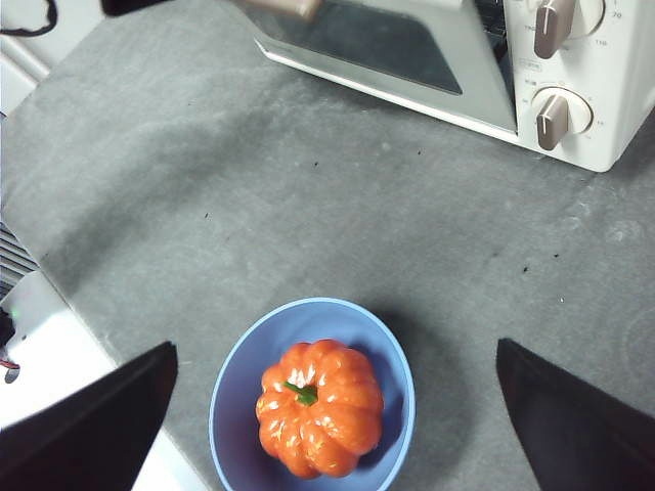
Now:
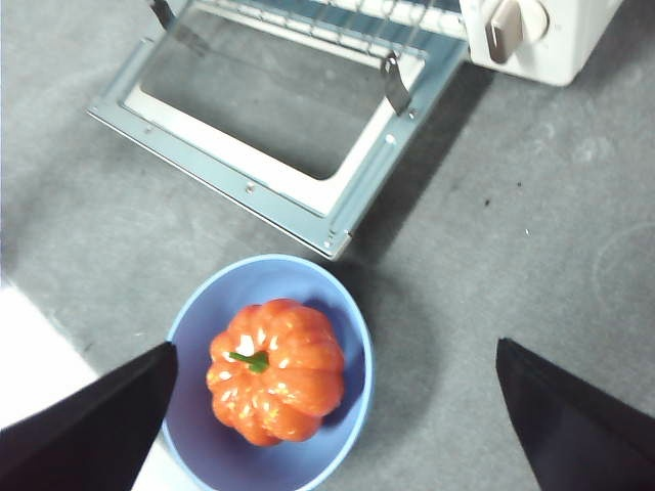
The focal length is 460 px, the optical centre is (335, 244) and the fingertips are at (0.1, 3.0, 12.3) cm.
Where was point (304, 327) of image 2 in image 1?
[351, 367]
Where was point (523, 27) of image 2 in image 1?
[569, 120]
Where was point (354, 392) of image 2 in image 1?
[391, 436]
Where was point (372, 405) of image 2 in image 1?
[408, 451]
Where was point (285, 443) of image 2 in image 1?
[323, 477]
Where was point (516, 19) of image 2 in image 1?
[564, 114]
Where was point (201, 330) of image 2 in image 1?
[252, 363]
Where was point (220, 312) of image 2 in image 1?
[270, 347]
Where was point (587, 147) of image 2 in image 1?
[620, 229]
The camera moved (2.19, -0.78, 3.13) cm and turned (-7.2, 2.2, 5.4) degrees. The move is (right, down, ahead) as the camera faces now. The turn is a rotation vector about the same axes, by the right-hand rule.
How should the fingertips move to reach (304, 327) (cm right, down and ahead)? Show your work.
In image 1: (351, 367)
Lens distortion: small
Without the rotation = (351, 367) rotated by (7.2, -2.2, -5.4) degrees = (342, 306)
Parallax in x = 342 - 304 = 38 px
Pixels from centre = 342 - 335 = 7 px
Depth = (focal length × move right - pixels from centre × move ahead) / parallax = (460 × 2.19 - 7 × 3.13) / 38 = (1007.4 - 21.91) / 38 = 985.49 / 38 = 25.9 cm
Right of the camera = (x - centre x) × depth / focal length = (304 - 335) × 25.9 / 460 = -1.7 cm
Down from the camera = (y - centre y) × depth / focal length = (327 - 244) × 25.9 / 460 = 4.7 cm
From the fingertips = (right, down, depth) - fingertips = (-1.7, 4.7, 25.9) - (0.1, 3.0, 12.3) = (-1.8, 1.7, 13.6) cm
Between the fingers? no
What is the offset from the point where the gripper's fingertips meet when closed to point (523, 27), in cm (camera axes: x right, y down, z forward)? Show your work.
In image 1: (569, 120)
Lens distortion: small, but the shift is too small to rely on once the turn is undone
Estimated depth ≈ 23.9 cm
Right of the camera = (x - centre x) × depth / focal length = (523 - 335) × 23.9 / 460 = 9.8 cm
Down from the camera = (y - centre y) × depth / focal length = (27 - 244) × 23.9 / 460 = -11.3 cm
From the fingertips = (right, down, depth) - fingertips = (9.8, -11.3, 23.9) - (0.1, 3.0, 12.3) = (9.7, -14.3, 11.6) cm
Between the fingers? no
